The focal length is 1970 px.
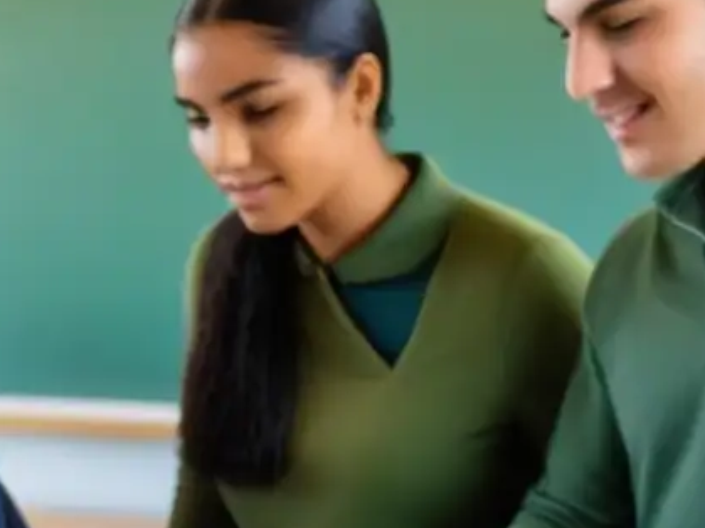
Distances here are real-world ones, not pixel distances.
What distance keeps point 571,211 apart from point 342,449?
4.45ft

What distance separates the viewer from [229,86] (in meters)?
1.91

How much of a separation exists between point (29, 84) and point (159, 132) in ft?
0.93

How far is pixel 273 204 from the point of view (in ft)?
6.29

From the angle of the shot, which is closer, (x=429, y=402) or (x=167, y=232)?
(x=429, y=402)

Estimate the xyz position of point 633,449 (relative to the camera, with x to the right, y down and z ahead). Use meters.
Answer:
(0.24, 0.16, 1.70)

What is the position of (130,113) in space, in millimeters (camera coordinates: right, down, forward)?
(-389, -265, 3456)

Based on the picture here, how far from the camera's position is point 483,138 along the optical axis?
3.23 meters

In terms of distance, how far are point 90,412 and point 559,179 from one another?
93 cm

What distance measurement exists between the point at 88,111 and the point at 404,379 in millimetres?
1731

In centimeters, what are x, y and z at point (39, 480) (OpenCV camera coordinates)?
(-56, 39, 352)

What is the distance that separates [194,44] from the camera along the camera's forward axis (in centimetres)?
193

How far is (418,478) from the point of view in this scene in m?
1.87

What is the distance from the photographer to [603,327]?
1748 millimetres

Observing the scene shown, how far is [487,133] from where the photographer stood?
323cm

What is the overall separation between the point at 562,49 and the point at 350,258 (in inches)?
50.3

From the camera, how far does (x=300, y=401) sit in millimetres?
1925

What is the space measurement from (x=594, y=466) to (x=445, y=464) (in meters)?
0.19

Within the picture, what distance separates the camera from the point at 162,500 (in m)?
3.40

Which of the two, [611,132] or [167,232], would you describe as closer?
[611,132]
